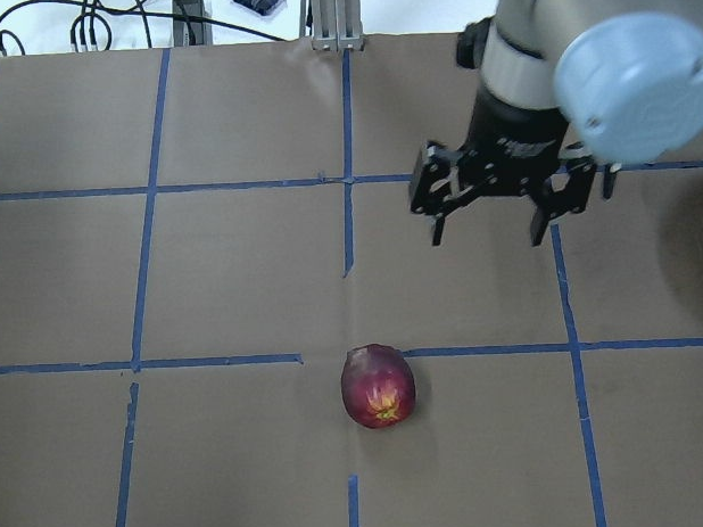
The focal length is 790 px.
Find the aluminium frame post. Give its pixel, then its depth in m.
(330, 5), 0.999 m
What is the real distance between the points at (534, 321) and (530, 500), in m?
0.206
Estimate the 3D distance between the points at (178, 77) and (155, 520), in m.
0.599
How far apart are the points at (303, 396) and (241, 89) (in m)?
0.448
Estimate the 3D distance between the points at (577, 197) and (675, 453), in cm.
31.4
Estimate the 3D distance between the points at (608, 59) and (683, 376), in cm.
53.4
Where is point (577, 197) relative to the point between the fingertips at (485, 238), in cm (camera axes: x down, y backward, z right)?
-2.4, 6.1, 6.6
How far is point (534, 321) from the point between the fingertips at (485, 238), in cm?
19.4
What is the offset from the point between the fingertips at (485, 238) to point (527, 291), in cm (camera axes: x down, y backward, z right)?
3.2, -17.6, 8.2
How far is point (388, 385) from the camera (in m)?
0.789
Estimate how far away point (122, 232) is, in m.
0.972
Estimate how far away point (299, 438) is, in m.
0.846
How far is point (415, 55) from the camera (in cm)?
105.5
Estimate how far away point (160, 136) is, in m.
1.033
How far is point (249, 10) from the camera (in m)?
1.216
